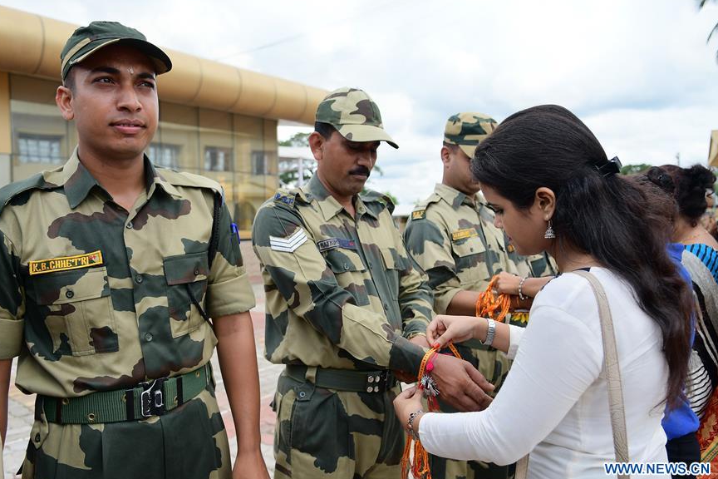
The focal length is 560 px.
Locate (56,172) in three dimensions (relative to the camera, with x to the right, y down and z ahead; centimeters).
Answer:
(-101, -22, 188)

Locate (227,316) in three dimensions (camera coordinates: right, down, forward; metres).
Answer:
(-0.49, 0.28, 2.07)

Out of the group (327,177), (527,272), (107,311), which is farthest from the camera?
(527,272)

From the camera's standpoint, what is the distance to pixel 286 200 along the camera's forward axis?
2557 mm

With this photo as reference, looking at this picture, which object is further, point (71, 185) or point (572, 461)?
point (71, 185)

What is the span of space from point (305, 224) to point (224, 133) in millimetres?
13568

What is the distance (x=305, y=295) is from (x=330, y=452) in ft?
2.23

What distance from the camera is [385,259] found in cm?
272

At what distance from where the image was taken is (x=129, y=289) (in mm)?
1804

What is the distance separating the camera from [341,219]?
8.80 ft

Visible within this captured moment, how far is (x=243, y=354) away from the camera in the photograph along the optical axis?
2.06m

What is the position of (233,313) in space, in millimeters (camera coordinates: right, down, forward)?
(-458, 269, 2055)

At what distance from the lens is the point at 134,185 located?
6.42 ft

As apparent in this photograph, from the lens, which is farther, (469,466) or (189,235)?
(469,466)

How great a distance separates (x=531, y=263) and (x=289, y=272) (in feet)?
7.27

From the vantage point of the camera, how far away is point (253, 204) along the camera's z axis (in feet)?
52.8

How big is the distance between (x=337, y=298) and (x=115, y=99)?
109 cm

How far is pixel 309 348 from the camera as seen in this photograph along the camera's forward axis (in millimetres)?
2419

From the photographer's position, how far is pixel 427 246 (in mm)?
3381

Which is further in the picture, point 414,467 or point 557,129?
point 414,467

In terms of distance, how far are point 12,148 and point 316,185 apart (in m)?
11.1

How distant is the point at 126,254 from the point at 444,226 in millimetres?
2099

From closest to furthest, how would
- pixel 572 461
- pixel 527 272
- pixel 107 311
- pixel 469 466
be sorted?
1. pixel 572 461
2. pixel 107 311
3. pixel 469 466
4. pixel 527 272
